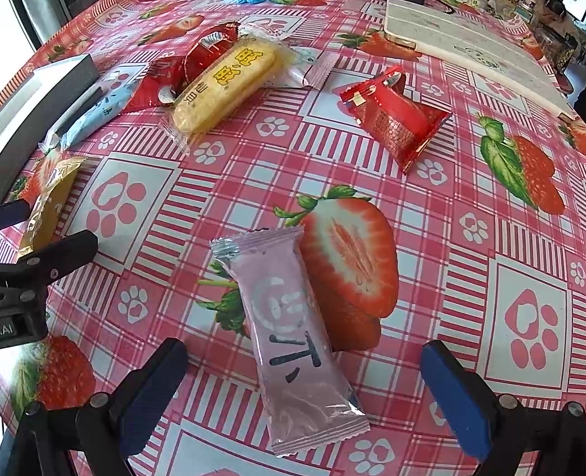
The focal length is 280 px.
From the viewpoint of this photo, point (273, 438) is 3.5 in away.
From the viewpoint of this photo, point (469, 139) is 6.1 in away.
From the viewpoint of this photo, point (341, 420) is 3.5 in away.
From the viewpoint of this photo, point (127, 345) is 4.3 in away.
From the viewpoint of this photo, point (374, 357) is 4.1 in away.
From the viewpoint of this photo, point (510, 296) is 4.4 in away.
